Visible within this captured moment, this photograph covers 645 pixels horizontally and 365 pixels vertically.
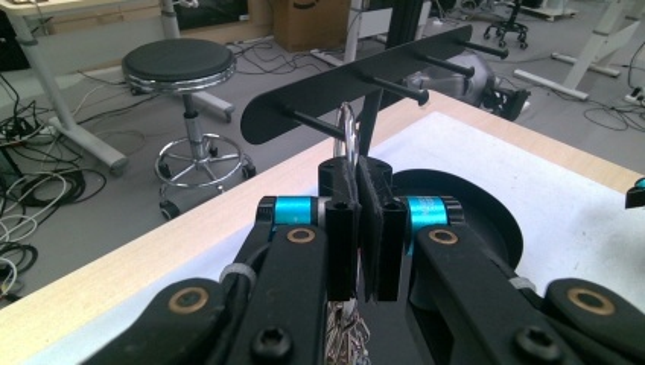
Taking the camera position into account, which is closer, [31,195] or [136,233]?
[136,233]

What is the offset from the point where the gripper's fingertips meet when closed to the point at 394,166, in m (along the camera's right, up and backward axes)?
(0.086, 0.029, -0.324)

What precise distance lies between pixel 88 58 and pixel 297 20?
136.2 centimetres

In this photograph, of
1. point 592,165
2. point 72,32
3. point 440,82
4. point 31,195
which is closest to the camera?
point 592,165

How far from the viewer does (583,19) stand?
3860 millimetres

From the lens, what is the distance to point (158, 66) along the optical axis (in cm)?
89.5

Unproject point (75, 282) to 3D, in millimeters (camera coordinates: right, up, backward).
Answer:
(-221, -89, -293)

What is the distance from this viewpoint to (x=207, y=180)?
1272 mm

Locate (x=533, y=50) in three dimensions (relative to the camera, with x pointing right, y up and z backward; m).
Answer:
(1.823, 1.141, -2.836)

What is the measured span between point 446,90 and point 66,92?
6.719 ft

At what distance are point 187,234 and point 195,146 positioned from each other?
3.010 feet

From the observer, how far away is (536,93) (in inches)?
86.74

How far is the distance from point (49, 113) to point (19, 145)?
0.731 feet

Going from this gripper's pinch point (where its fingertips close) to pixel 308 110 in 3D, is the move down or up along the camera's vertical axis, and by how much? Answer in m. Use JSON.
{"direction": "up", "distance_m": 0.044}

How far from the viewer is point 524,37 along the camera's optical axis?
2.917 meters

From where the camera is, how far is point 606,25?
199.3cm

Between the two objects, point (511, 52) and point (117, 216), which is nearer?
point (117, 216)

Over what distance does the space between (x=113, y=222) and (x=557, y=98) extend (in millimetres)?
2599

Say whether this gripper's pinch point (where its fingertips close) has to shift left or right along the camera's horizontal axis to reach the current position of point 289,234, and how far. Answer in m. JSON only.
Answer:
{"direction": "left", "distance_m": 0.017}

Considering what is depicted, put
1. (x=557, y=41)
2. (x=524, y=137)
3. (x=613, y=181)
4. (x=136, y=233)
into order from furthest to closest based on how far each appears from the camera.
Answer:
(x=557, y=41) > (x=136, y=233) > (x=524, y=137) > (x=613, y=181)

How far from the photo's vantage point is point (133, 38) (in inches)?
56.58

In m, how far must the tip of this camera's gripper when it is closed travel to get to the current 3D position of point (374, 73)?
0.118

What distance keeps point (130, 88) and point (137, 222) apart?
1.045 m

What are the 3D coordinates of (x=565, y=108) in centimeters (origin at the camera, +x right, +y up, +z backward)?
(153.0, 46.6, -206.7)

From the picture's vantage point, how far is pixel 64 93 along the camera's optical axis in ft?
5.682

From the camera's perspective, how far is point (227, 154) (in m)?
1.399

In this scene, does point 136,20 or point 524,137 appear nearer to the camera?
point 524,137
